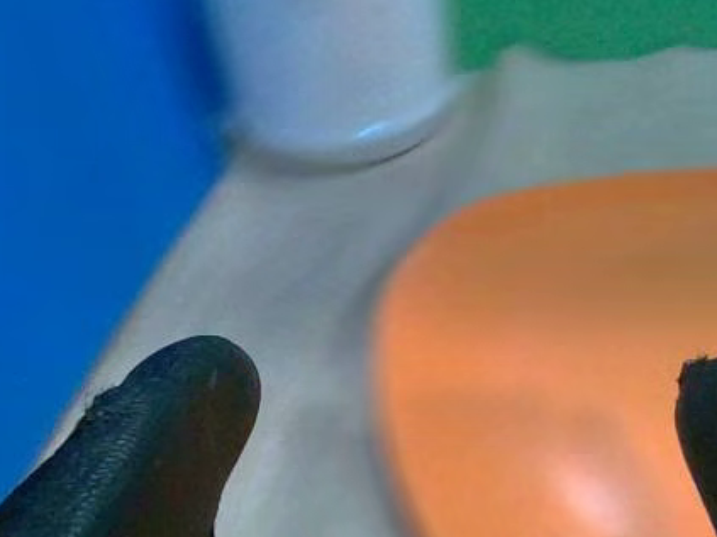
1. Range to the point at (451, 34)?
Approx. 37.9 centimeters.
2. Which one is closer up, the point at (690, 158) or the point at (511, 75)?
The point at (690, 158).
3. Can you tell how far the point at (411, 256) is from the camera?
Approx. 24.9 centimeters.
